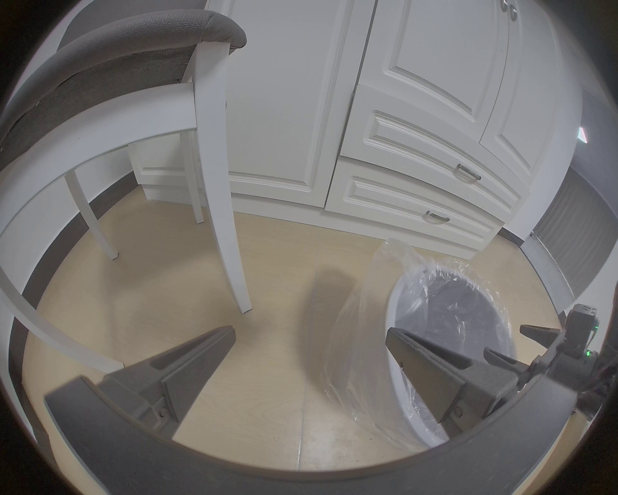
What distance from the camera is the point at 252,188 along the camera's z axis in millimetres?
501

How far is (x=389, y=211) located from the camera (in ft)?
1.68

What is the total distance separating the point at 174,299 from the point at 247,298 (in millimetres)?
203

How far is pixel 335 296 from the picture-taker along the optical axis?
41.6cm

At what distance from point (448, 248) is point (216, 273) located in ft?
2.88

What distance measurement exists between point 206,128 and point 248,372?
1.228ft

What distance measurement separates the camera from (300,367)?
0.29 m

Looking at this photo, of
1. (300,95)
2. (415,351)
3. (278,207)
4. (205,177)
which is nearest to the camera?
(415,351)

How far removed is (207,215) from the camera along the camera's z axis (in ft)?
1.79

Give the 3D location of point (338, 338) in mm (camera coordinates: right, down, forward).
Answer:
(64, 202, 342)

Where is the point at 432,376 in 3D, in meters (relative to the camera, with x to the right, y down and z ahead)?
(0.052, 0.054, 0.048)

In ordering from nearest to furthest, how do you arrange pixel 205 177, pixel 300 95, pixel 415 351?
pixel 415 351, pixel 205 177, pixel 300 95

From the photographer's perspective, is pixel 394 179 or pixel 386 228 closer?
pixel 394 179

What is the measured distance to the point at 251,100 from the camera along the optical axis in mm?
319

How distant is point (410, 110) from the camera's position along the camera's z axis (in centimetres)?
28.9

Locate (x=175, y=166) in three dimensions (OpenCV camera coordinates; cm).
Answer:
(-46.6, -28.5, 45.0)

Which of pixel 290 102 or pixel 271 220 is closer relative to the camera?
pixel 290 102

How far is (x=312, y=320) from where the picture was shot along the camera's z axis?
36.4 centimetres

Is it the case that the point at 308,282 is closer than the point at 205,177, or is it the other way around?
the point at 205,177

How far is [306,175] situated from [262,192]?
6.15 inches

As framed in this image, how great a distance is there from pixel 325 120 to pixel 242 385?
1.982 feet

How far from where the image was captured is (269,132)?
381 millimetres

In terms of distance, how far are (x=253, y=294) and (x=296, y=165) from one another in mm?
364
